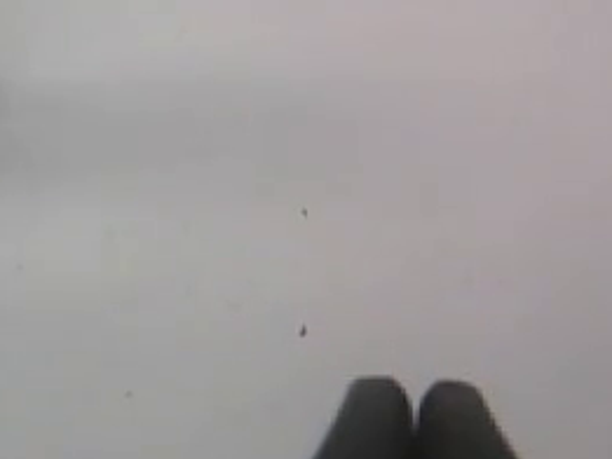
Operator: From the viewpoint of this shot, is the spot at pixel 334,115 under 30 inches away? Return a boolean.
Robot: True
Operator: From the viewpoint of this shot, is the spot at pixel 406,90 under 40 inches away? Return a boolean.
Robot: True
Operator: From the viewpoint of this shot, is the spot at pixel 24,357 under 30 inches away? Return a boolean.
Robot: True
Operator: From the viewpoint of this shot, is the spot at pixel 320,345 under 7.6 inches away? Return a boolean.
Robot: False
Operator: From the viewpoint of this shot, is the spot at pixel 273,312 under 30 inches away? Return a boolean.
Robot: True
